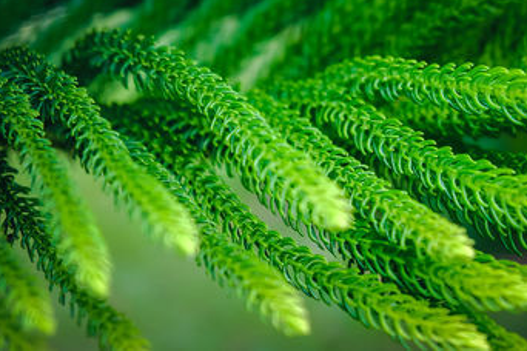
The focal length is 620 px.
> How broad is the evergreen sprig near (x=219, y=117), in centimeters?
1.2 cm
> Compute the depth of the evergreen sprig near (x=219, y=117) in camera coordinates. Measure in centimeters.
16.4 cm
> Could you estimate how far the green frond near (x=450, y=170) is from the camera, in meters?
0.159 m
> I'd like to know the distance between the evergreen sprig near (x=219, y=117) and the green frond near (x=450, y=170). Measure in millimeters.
62 mm
